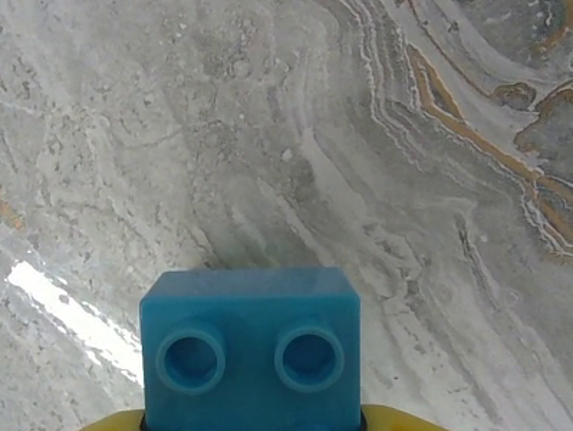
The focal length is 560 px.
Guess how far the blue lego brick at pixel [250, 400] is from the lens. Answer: 3.1 inches
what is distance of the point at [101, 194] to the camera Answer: 5.6 inches
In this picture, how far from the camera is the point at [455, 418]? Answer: 5.9 inches
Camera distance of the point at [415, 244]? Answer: 5.7 inches
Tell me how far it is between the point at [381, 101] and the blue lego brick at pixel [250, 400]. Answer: 3.4 inches
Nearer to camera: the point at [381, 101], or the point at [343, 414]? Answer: the point at [343, 414]
